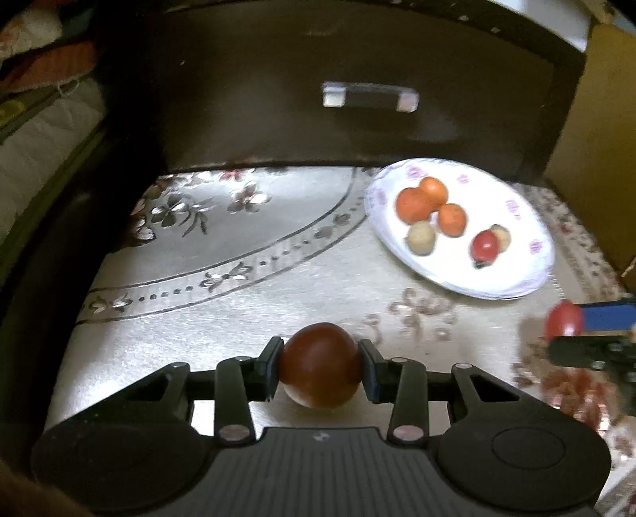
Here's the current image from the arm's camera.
Distance between pixel (x=499, y=229) and pixel (x=160, y=192) please
[a] 0.04 m [b] 0.16 m [c] 0.08 m [d] 0.34 m
[d] 0.34 m
Which lies at the greater depth: pixel (x=84, y=202) or pixel (x=160, y=192)?
[a] pixel (x=160, y=192) [b] pixel (x=84, y=202)
[a] pixel (x=160, y=192)
distance pixel (x=298, y=471) and pixel (x=99, y=319)
[a] 0.22 m [b] 0.13 m
[a] 0.22 m
From where this photo was taken, how far away is pixel (x=230, y=79)?
[a] 0.23 m [b] 0.39 m [c] 0.13 m
[a] 0.23 m
For this photo, is pixel (x=298, y=471) or pixel (x=567, y=283) closer to the camera?
[a] pixel (x=298, y=471) [b] pixel (x=567, y=283)
[a] pixel (x=298, y=471)
Is pixel (x=99, y=319) more than 0.11 m from where the picture was taken?
[a] No [b] Yes
[b] Yes
How far into the scene is pixel (x=499, y=229), counting from the camera?
[a] 1.57 m [b] 0.82 m [c] 0.43 m [d] 0.22 m
[d] 0.22 m
Pixel (x=567, y=283) to pixel (x=230, y=79), how far?
[a] 0.66 m [b] 0.39 m
[b] 0.39 m
